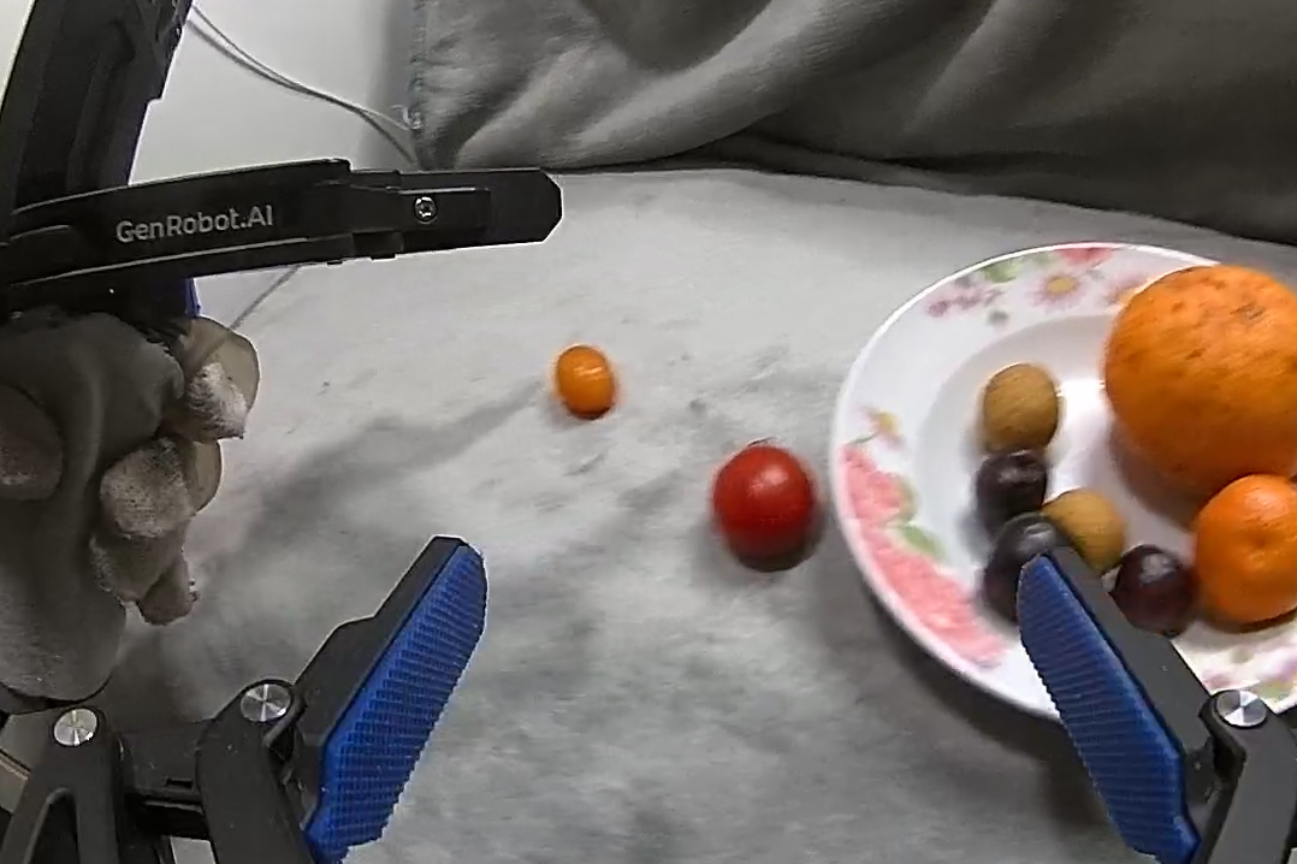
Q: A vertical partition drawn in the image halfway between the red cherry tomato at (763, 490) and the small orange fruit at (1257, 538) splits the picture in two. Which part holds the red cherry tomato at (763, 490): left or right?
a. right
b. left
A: b
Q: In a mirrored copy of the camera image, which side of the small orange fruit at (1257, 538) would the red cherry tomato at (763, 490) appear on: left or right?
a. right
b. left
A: a
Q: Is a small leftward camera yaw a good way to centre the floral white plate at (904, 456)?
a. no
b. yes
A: a
